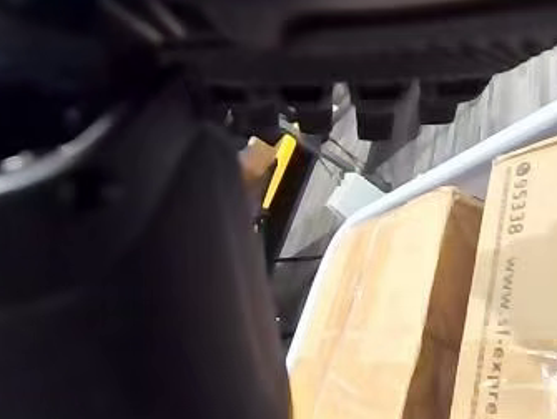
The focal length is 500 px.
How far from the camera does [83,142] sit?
0.167 feet

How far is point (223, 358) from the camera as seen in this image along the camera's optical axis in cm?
6.9

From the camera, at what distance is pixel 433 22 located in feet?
0.190

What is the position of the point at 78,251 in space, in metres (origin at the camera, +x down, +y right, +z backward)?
(0.004, -0.020, -0.052)

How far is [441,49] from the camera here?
0.062 meters

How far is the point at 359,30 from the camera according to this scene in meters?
0.058

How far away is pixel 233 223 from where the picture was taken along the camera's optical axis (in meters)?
0.069

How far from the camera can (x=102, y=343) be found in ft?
0.187

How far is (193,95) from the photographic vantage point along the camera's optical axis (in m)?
0.059

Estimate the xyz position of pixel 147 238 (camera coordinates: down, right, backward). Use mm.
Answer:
(3, -14, -57)

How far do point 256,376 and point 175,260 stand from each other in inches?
1.00

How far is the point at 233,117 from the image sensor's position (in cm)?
7.6

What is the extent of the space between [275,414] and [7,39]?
2.54 inches

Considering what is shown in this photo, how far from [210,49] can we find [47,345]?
0.037 m

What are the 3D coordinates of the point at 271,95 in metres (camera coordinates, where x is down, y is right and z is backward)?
(-0.017, -0.001, -0.072)

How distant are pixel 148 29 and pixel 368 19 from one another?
0.025 m

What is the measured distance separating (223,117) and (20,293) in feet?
0.100

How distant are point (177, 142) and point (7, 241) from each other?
0.020m
